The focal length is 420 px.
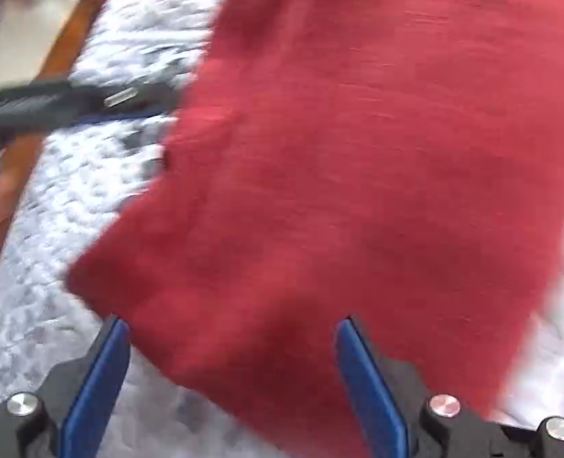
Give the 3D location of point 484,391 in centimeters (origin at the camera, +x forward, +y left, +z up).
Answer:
(12.6, -7.2, -5.6)

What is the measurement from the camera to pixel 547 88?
12.6cm

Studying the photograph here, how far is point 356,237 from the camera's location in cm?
15.7

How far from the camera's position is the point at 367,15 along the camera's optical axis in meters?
0.18

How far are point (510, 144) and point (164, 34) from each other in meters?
0.29

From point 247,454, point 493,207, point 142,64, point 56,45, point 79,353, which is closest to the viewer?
point 493,207

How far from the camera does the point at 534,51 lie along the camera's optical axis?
129 mm

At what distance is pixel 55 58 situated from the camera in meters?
1.85

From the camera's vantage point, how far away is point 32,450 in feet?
0.21

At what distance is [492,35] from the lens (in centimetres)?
13.9

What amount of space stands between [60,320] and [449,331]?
10.34 inches

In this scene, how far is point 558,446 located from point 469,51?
0.463 ft

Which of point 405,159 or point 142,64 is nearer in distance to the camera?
point 405,159

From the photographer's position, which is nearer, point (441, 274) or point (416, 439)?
point (416, 439)

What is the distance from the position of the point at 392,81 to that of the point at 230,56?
0.11 meters

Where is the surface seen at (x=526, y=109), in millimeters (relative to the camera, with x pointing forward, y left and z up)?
(130, -91, 42)

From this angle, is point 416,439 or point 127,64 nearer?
point 416,439

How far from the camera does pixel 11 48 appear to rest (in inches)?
63.20

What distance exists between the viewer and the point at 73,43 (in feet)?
6.24

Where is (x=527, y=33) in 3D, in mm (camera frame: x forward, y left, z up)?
(131, -100, 75)

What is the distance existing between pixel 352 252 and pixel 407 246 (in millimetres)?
21

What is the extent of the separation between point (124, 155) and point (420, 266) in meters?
0.23

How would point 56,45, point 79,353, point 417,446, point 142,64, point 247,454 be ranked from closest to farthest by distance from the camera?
1. point 417,446
2. point 247,454
3. point 79,353
4. point 142,64
5. point 56,45
